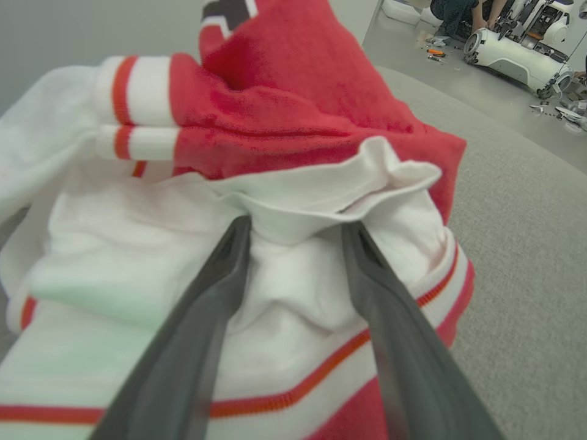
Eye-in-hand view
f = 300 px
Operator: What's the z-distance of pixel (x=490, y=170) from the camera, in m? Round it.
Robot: about 0.32 metres
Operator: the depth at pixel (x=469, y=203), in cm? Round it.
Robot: about 25 centimetres
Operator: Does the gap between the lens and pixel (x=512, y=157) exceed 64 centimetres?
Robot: nope
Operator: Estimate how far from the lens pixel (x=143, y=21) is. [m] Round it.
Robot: about 0.42 metres
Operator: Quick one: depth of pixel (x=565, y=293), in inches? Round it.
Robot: about 8 inches
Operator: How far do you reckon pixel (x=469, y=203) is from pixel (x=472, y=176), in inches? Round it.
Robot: about 2 inches
